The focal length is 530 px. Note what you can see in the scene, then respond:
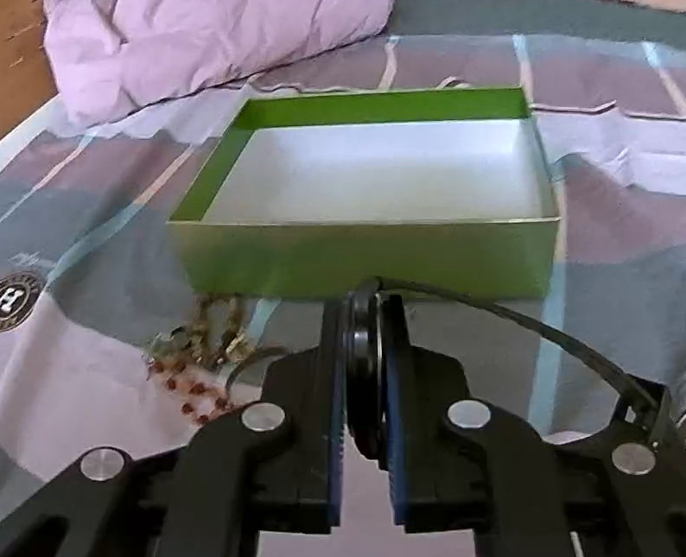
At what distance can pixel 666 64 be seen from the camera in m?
0.592

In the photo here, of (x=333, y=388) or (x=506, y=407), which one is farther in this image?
(x=506, y=407)

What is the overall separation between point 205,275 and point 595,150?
38.6cm

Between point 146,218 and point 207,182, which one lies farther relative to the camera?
point 146,218

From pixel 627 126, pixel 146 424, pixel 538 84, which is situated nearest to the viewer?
pixel 146 424

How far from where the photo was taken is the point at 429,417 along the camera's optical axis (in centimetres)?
8.6

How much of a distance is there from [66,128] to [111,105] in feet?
0.323

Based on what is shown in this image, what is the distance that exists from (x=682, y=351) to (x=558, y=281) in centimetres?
11.1

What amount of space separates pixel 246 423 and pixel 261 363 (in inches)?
11.39

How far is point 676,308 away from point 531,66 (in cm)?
43.8

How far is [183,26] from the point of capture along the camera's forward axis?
2.236 feet

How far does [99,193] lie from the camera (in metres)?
0.557

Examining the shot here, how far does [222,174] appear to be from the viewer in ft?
1.510

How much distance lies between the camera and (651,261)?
35.5 cm

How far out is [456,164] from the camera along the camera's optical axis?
0.493 metres

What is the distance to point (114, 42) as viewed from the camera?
2.206 ft

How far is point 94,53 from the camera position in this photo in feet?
2.165

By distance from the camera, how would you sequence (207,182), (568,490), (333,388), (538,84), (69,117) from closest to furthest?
(568,490), (333,388), (207,182), (538,84), (69,117)

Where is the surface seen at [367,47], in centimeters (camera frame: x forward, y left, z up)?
(75.3, -3.6, 34.9)

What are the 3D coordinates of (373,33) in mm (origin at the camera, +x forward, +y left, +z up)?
(766, -46, 379)

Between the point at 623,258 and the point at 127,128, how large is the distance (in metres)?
0.619

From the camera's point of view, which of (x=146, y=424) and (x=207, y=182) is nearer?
(x=146, y=424)

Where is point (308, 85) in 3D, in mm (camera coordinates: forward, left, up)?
(684, 48, 259)
